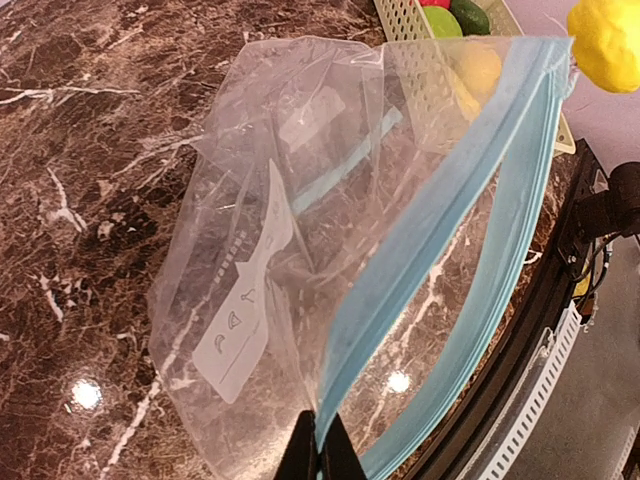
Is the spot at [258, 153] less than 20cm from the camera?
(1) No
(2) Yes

1

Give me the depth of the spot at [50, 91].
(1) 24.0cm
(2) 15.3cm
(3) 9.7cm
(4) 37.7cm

1

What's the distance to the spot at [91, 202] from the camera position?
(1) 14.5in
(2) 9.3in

2

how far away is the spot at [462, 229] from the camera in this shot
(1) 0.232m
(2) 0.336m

2

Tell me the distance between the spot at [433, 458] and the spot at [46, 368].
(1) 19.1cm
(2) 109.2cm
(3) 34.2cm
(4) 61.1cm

3

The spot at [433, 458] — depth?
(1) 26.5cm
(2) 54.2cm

1

